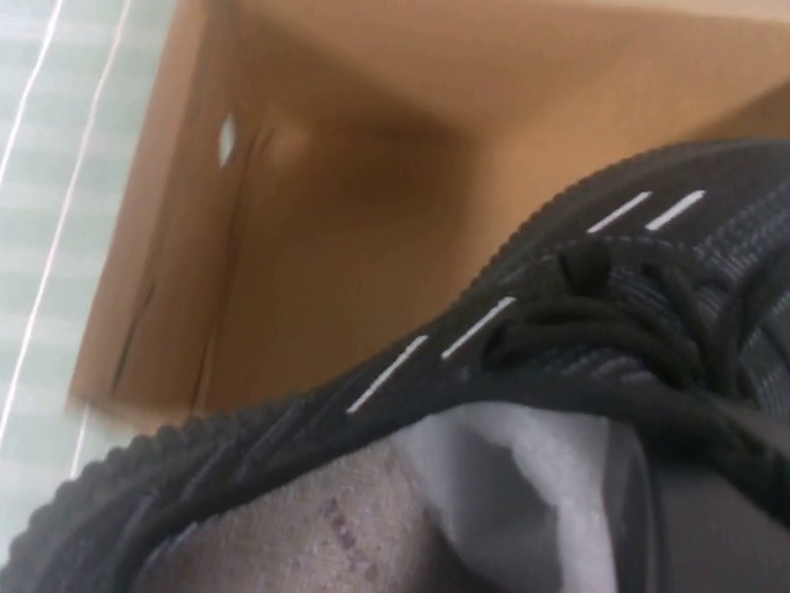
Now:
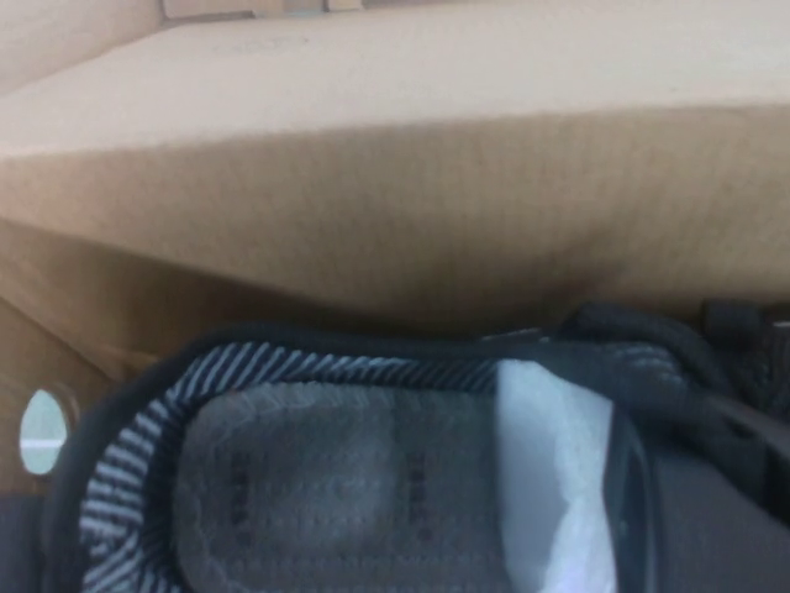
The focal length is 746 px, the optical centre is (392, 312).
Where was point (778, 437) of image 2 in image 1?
on the gripper
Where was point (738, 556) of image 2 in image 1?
on the gripper
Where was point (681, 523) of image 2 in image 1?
on the gripper
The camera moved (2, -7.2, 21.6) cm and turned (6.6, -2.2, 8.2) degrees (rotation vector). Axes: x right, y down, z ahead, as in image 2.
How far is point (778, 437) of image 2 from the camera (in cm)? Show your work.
Same point in image 1: it moves with the camera, so can't triangulate
Depth ≈ 9.5 cm
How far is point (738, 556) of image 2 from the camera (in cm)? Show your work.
Same point in image 1: it moves with the camera, so can't triangulate
Depth ≈ 6.5 cm
